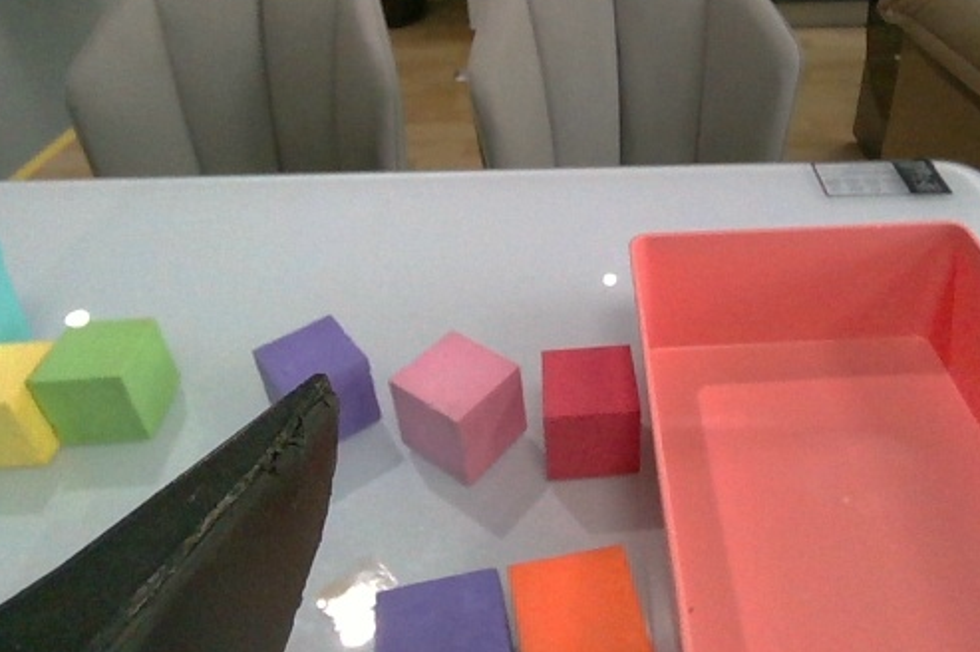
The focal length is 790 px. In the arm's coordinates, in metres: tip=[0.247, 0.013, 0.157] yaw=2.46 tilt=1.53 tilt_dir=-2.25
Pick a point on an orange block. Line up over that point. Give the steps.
Orange block: pixel (587, 651)
Spot straight below the gripper: below the picture
Gap right in the picture ≈ -0.018 m
Gap up in the picture ≈ 0.125 m
Picture right, in the arm's axes = (cos(yaw), sin(yaw)) = (cos(2.46), sin(2.46)) = (-0.777, 0.630)
Picture up, in the arm's axes = (-sin(yaw), cos(yaw)) = (-0.630, -0.777)
Move = gap right × picture right + gap up × picture up = -0.018 × (-0.777, 0.630) + 0.125 × (-0.630, -0.777) = (-0.065, -0.108) m
Goal = tip + move = (0.247, 0.013) + (-0.065, -0.108) = (0.182, -0.095) m
Distance to move = √((-0.065)² + (-0.108)²) = 0.126 m
Lined up before the move (within 0.02 m)? 0.126 ≥ 0.02, so no
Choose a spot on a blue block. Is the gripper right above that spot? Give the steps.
Blue block: pixel (446, 651)
Spot straight below the gripper: below the picture
Gap right in the picture ≈ -0.083 m
Gap up in the picture ≈ 0.130 m
Picture right, in the arm's axes = (cos(yaw), sin(yaw)) = (cos(2.46), sin(2.46)) = (-0.777, 0.630)
Picture up, in the arm's axes = (-sin(yaw), cos(yaw)) = (-0.630, -0.777)
Move = gap right × picture right + gap up × picture up = -0.083 × (-0.777, 0.630) + 0.130 × (-0.630, -0.777) = (-0.017, -0.153) m
Goal = tip + move = (0.247, 0.013) + (-0.017, -0.153) = (0.230, -0.140) m
Distance to move = √((-0.017)² + (-0.153)²) = 0.154 m
Lined up (within 0.02 m)? 0.154 ≥ 0.02, so no
